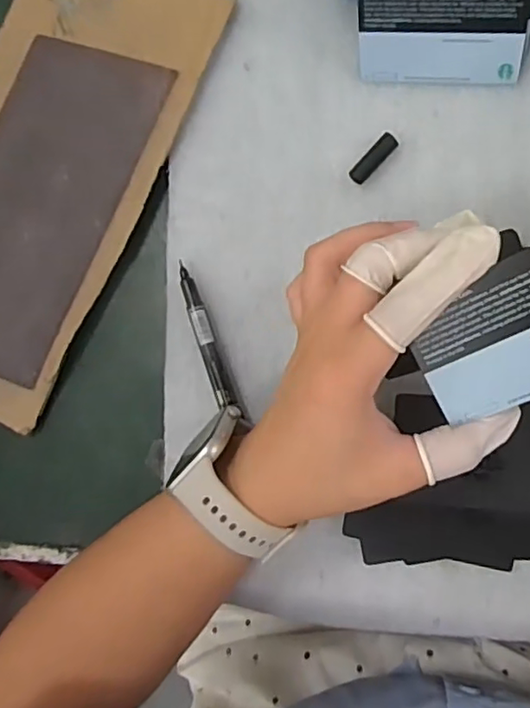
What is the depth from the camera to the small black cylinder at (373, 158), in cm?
32.4
